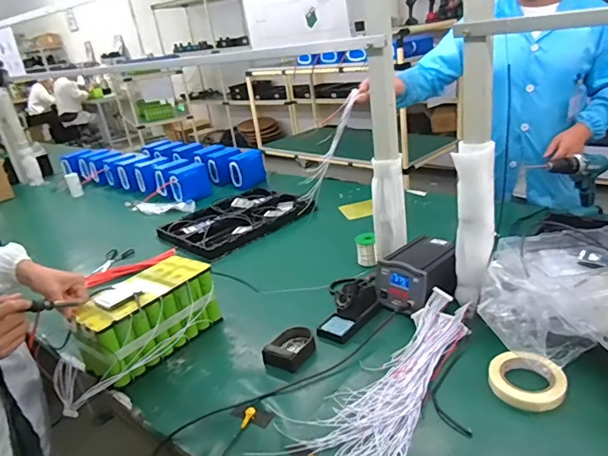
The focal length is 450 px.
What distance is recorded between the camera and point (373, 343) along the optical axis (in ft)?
2.853

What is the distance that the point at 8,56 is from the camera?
1.846 m

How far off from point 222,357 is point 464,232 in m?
0.540

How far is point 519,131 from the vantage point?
1.271 m

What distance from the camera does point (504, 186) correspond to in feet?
4.513

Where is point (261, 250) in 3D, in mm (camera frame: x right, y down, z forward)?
(-123, 66, 1332)

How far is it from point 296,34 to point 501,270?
2.120 ft

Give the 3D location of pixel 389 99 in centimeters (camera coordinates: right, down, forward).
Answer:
(17.4, -25.9, 90.2)

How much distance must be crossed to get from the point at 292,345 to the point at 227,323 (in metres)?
0.194

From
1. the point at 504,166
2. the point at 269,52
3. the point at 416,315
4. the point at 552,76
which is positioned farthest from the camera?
the point at 504,166

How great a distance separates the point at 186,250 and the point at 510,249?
0.936m

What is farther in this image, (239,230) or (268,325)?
(239,230)

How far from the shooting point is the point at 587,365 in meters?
0.749

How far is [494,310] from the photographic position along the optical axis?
761 mm

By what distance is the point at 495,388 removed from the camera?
2.349 ft

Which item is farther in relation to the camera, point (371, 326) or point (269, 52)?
point (269, 52)

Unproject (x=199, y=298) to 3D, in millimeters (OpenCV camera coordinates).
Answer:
(-223, 151, 971)

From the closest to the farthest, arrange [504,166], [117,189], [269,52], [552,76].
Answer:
1. [269,52]
2. [552,76]
3. [504,166]
4. [117,189]

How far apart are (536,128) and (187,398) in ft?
3.711

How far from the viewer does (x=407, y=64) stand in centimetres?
193.1

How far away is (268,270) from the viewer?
122.6 centimetres

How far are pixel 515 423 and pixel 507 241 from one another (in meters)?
0.345

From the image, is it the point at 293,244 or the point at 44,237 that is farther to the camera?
the point at 44,237
